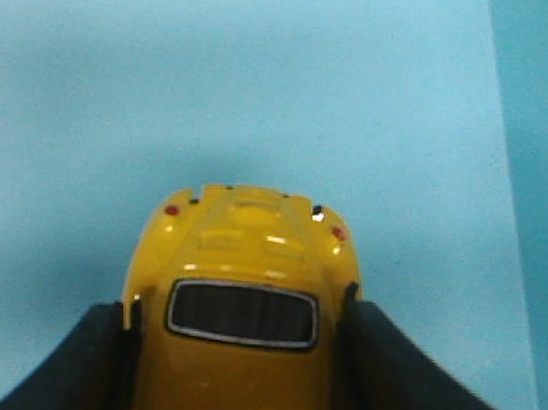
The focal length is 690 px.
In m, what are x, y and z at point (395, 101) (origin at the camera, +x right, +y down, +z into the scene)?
(0.043, -0.037, 0.245)

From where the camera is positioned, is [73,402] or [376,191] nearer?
[73,402]

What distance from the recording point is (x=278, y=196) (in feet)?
0.440

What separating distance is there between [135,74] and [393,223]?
0.104 m

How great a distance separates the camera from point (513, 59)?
0.800 feet

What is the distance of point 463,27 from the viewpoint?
251 mm

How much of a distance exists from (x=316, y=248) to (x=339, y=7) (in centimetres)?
14.6

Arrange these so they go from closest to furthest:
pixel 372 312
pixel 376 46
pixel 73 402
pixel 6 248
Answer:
pixel 73 402, pixel 372 312, pixel 6 248, pixel 376 46

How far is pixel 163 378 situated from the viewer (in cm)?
11.2

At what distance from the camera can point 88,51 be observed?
0.782ft

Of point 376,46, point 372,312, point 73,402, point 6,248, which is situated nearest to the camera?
point 73,402

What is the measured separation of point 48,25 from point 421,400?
20.1 cm

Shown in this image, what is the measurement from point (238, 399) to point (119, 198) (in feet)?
0.441

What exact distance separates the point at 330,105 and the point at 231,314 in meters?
0.142

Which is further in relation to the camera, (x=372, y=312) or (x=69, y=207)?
(x=69, y=207)

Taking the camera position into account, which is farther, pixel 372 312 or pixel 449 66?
pixel 449 66

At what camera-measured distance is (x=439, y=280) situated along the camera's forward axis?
238 mm

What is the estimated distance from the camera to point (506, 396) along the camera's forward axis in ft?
0.768

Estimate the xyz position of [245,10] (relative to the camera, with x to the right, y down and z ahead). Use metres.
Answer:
(-0.010, -0.070, 0.245)

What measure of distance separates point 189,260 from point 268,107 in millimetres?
131

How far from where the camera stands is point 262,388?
11.2 cm

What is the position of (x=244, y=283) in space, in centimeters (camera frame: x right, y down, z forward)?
(-0.5, 1.3, 11.6)

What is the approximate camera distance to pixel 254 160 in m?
0.238
